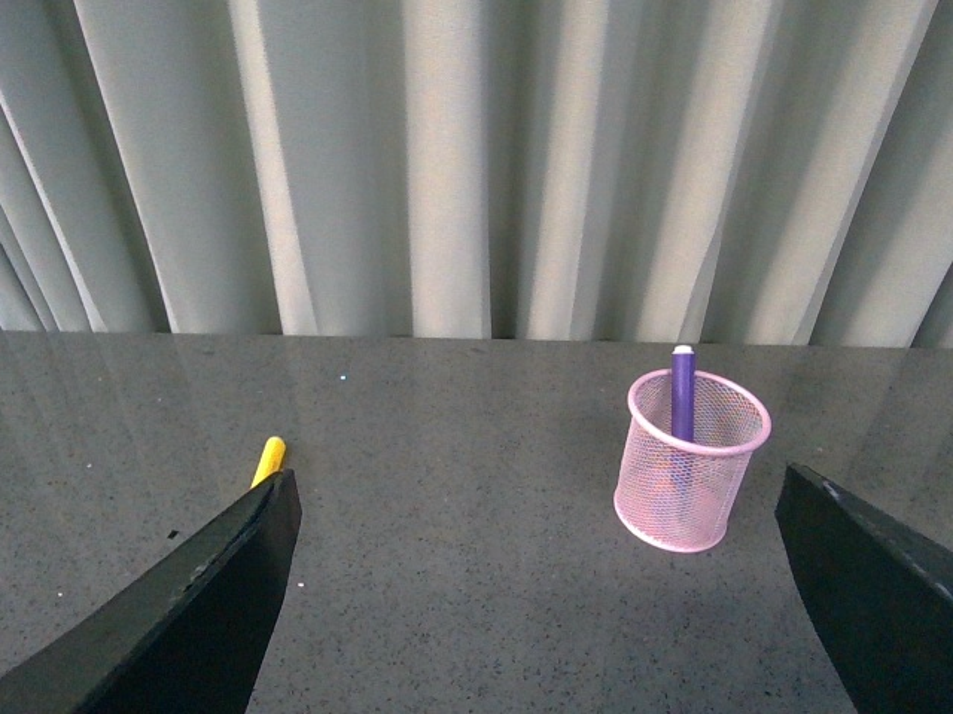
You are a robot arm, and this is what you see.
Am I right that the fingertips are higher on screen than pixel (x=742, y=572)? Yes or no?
yes
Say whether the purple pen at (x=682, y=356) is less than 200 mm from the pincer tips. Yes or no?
no
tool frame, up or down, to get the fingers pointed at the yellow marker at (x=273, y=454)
down
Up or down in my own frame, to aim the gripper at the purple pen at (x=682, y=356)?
down
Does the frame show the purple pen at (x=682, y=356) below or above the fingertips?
above
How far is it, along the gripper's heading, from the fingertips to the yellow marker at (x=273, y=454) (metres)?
0.29
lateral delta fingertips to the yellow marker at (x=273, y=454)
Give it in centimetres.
left: 17
